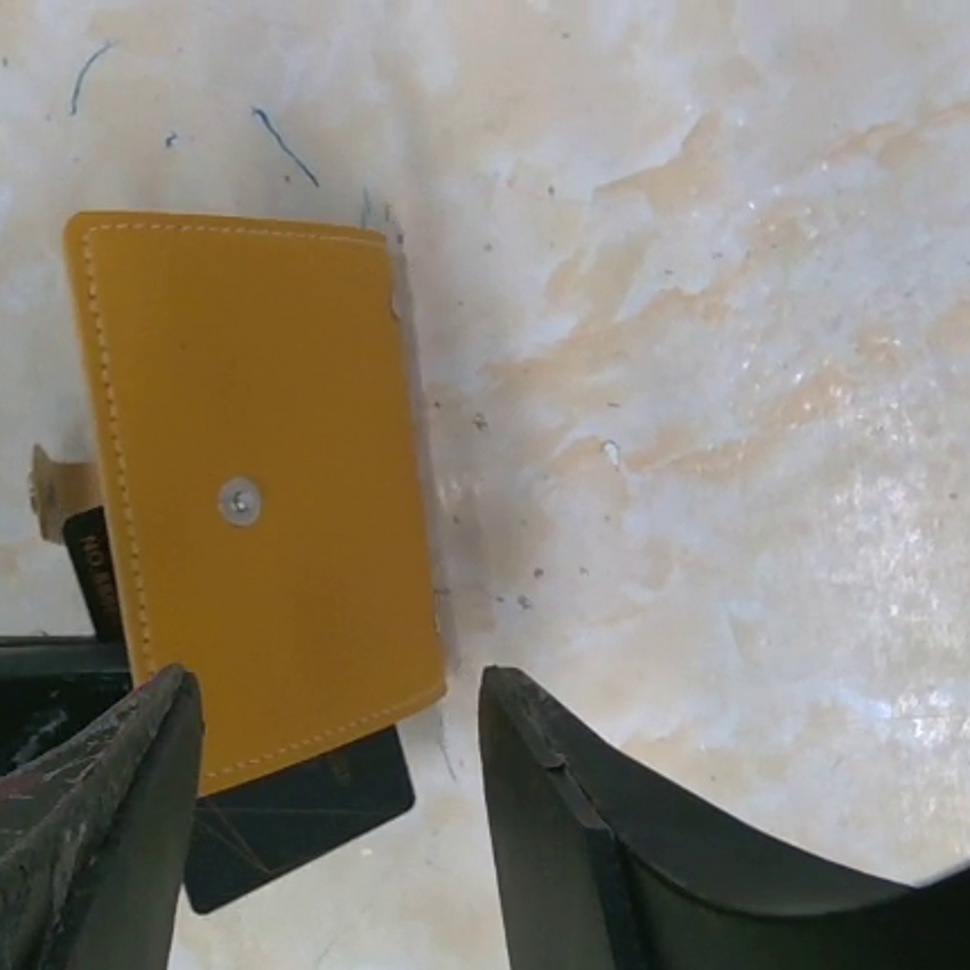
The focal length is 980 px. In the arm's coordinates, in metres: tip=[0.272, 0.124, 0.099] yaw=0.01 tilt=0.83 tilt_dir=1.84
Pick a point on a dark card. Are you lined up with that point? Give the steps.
Dark card: at (278, 822)
Where the gripper would land if lowered straight down: (435, 616)
Offset right in the picture ~ -0.025 m
Offset up in the picture ~ -0.039 m
Picture right, in the arm's axes = (cos(yaw), sin(yaw)) = (cos(0.01), sin(0.01)) = (1.000, 0.010)
Picture up, in the arm's axes = (-sin(yaw), cos(yaw)) = (-0.010, 1.000)
Move = offset right * picture right + offset up * picture up = -0.025 * (1.000, 0.010) + (-0.039) * (-0.010, 1.000) = (-0.025, -0.039) m
Target = tip + move = (0.272, 0.124) + (-0.025, -0.039) = (0.247, 0.085) m
Distance to move = sqrt((-0.025)**2 + (-0.039)**2) = 0.046 m
Lined up (within 0.02 m)? 0.046 >= 0.02, so no
